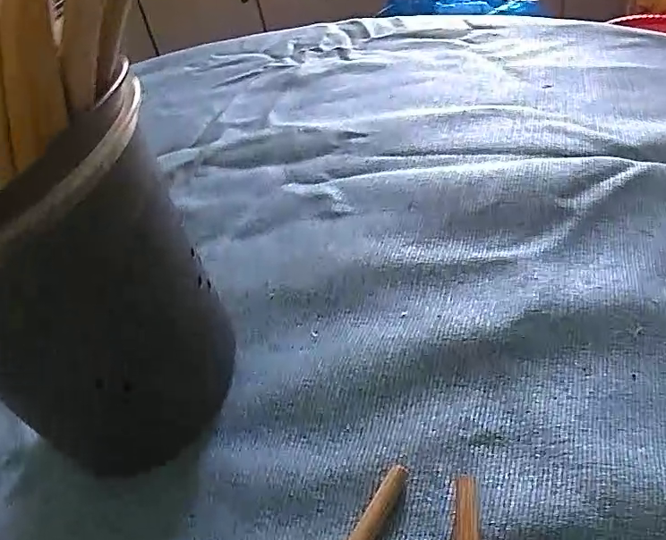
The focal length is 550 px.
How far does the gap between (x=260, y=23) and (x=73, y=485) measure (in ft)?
4.682

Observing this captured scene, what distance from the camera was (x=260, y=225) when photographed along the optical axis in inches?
9.13

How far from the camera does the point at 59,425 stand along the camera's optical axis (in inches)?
5.42

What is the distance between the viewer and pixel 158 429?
15.1 cm

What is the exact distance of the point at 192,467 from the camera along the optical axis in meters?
0.154

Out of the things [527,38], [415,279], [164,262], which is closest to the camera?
[164,262]

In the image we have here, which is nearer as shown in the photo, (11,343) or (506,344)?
(11,343)

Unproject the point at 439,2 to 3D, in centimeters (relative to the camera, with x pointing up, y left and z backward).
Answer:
(37.5, -11.9, -68.2)

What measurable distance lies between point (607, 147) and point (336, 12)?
49.04 inches

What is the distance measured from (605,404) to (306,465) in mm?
86

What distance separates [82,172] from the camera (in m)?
0.105

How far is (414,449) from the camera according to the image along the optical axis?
0.140 m

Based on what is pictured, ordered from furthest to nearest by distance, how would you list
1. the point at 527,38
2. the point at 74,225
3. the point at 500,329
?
the point at 527,38 → the point at 500,329 → the point at 74,225

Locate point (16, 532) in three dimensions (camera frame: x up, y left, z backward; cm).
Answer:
(-7.8, 11.6, -15.4)

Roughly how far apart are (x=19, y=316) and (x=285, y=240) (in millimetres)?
123

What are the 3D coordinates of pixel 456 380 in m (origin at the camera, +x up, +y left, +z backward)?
(-0.032, -0.035, -0.152)

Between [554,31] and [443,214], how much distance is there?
0.230 metres

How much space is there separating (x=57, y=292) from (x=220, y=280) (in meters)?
0.102

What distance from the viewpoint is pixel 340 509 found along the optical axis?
133 millimetres

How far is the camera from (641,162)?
0.210 m

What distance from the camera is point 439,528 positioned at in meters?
0.121

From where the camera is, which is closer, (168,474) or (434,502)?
(434,502)

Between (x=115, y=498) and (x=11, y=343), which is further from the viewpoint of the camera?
(x=115, y=498)
